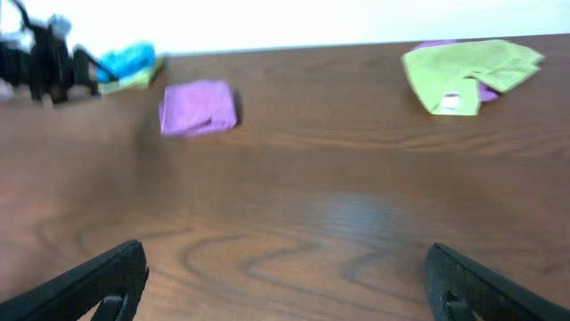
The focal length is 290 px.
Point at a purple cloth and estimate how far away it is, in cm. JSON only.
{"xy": [197, 111], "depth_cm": 59.2}
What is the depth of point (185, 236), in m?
0.44
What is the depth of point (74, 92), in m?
0.50
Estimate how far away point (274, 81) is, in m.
0.66
